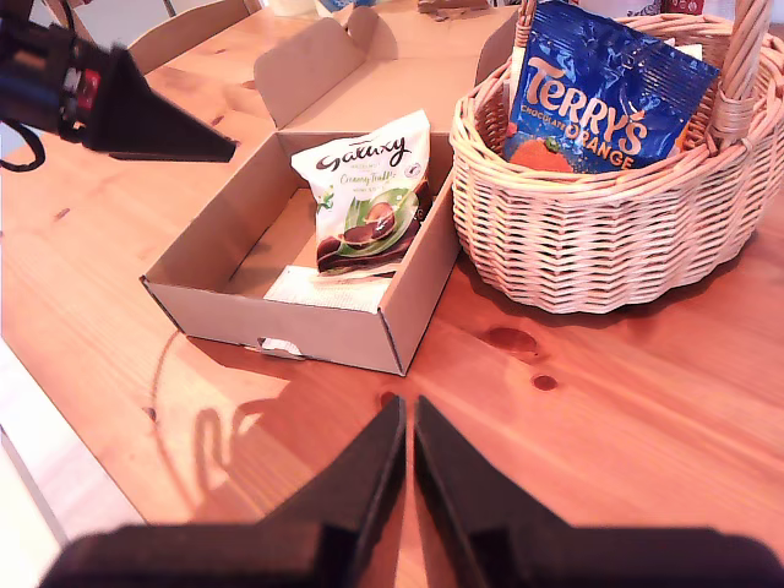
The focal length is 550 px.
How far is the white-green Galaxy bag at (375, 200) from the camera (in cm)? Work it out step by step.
Physical span ≈ 10.2 cm
Opposite edges: (358, 137), (389, 251)
Apparent span = sqrt((389 - 358)^2 + (251 - 137)^2) = 118 px
Distance = focal length * physical span / apparent span = 550 * 10.2 / 118 = 47.5 cm
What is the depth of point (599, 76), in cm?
31.6
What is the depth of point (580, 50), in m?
0.319
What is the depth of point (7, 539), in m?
0.348
